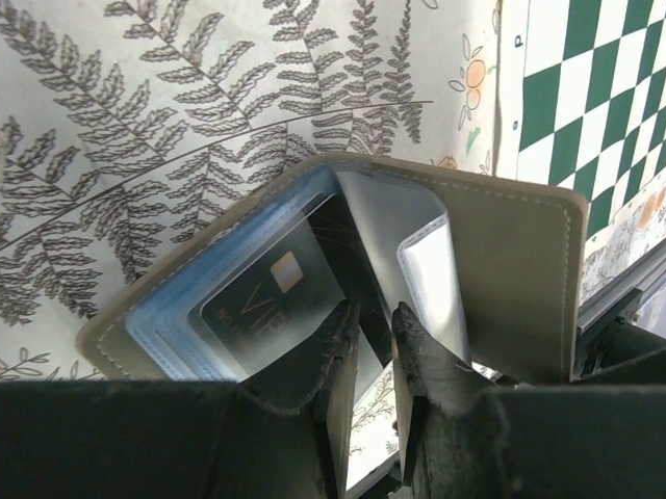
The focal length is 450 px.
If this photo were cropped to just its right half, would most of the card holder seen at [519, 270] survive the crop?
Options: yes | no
yes
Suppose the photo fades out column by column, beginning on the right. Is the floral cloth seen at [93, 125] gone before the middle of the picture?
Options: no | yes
no
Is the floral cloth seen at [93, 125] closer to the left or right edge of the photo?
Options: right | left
left
